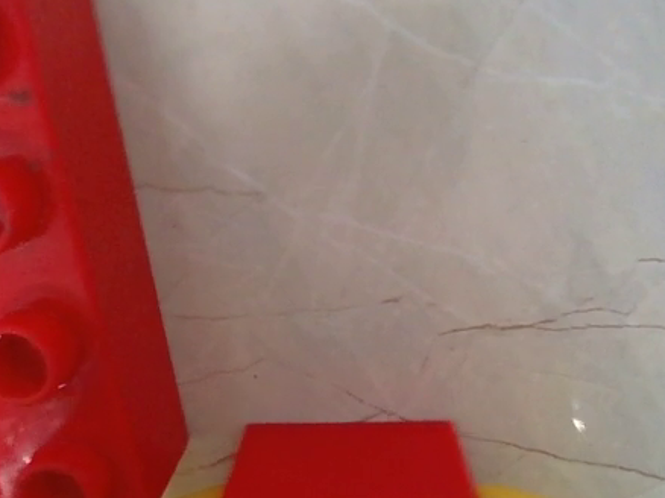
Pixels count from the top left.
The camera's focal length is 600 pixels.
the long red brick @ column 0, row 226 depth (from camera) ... 62 millimeters
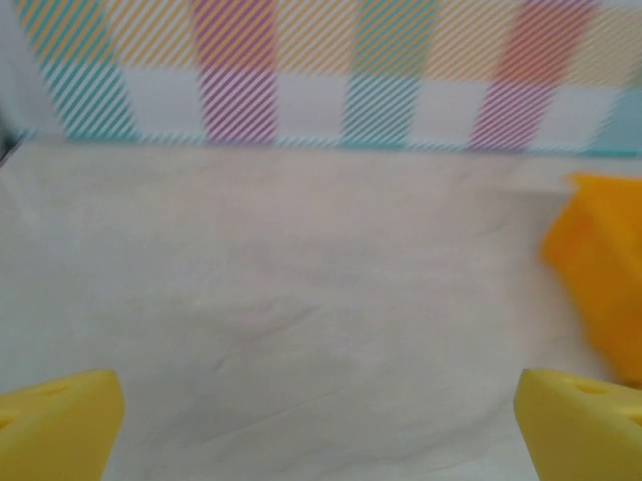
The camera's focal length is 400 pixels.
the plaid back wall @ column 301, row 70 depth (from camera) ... 458 millimeters
